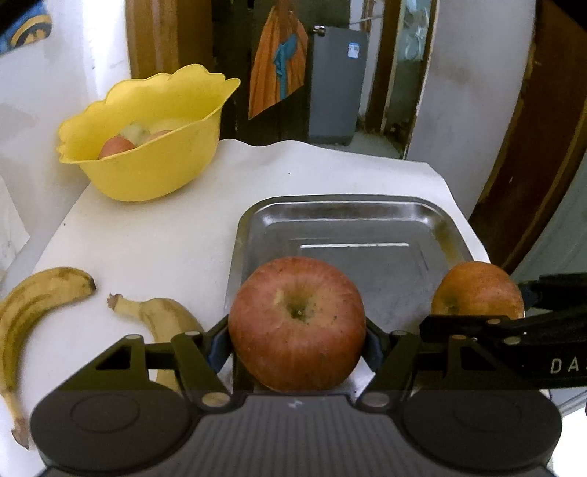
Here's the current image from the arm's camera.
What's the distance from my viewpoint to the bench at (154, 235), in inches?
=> 9.3 inches
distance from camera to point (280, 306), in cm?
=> 11.4 centimeters
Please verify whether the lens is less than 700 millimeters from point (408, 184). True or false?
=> True
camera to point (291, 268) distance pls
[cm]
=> 12.5 centimeters
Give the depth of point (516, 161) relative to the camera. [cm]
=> 57.2 centimeters
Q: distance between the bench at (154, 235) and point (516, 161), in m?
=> 0.892 meters
